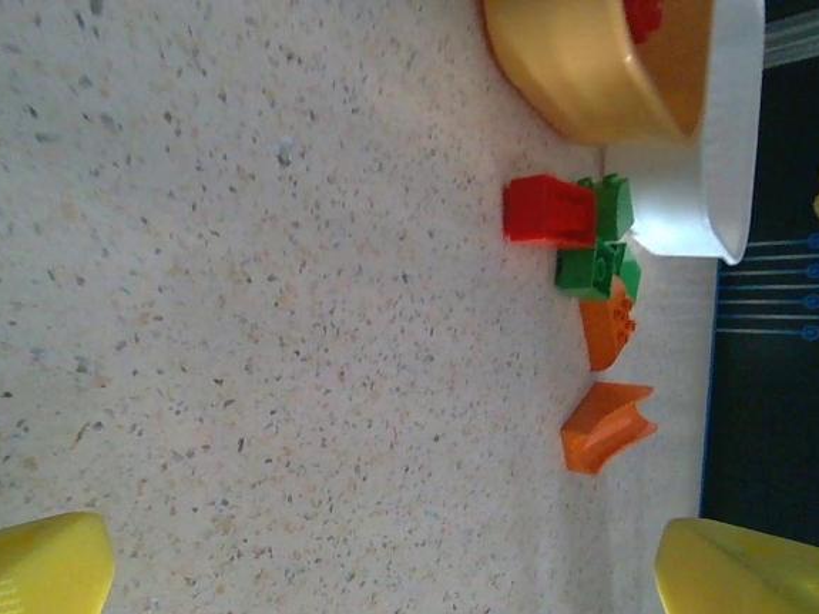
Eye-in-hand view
**Question:** How far must the end effector move forward until its tips are level with the white tray at [697, 185], in centimeters? Answer in JSON.
**Answer:** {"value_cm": 27.3}

**Question:** sideways offset the white tray at [697, 185] vs gripper
Measure in centimeters. Answer in JSON. Use signs: + is left.
**Answer:** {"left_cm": -18.8}

